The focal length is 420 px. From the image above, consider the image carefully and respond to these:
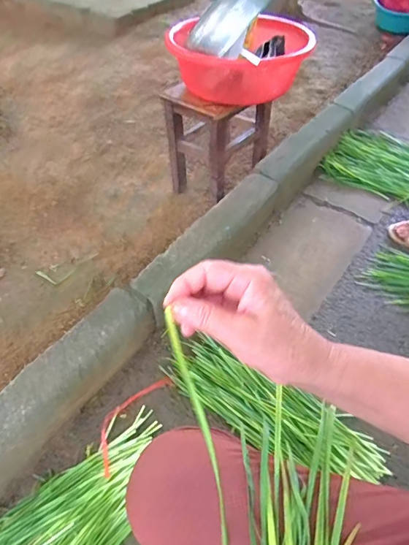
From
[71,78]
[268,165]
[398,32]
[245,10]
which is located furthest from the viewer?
[398,32]

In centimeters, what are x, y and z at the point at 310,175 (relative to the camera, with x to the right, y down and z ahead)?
(34.6, -31.5, 137.3)

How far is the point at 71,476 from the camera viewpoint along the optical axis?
76.5 cm

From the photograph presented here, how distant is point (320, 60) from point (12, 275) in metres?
1.772

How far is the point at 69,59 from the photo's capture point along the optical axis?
78.10 inches

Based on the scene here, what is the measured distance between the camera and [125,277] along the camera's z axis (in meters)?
1.075

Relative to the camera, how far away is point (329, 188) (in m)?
1.353

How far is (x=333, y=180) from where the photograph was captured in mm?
1386

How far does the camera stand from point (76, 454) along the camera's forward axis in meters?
0.811

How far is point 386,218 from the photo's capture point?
129.5 cm

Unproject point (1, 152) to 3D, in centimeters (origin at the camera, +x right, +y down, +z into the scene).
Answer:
(-72.6, -43.0, 150.8)

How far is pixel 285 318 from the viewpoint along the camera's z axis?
0.301m

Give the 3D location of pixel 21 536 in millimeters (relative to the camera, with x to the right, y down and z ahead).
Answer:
(-300, 433, 691)

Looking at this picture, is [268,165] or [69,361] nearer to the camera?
[69,361]

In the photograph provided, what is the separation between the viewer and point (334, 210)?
1.291 metres

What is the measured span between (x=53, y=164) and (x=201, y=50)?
70.2 cm

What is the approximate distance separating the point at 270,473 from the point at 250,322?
174 millimetres

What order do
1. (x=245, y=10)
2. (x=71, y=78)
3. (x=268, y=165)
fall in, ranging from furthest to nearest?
1. (x=71, y=78)
2. (x=268, y=165)
3. (x=245, y=10)

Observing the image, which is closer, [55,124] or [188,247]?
[188,247]

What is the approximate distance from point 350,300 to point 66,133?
1.182 meters

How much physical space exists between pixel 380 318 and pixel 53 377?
0.756m

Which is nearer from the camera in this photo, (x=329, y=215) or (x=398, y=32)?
(x=329, y=215)

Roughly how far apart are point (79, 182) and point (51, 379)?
2.454 feet
